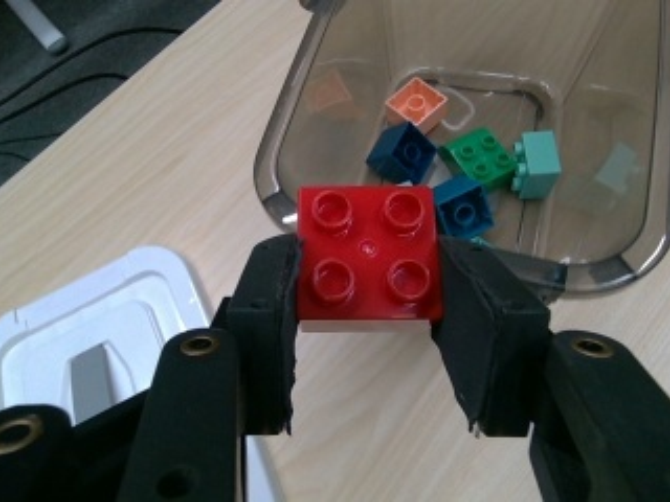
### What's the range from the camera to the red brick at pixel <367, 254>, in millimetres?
109

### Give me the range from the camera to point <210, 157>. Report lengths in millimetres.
368

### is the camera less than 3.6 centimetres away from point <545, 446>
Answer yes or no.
No

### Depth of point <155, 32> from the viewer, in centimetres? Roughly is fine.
139

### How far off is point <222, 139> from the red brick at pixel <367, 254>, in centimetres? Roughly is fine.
30

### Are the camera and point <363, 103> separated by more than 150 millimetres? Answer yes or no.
Yes

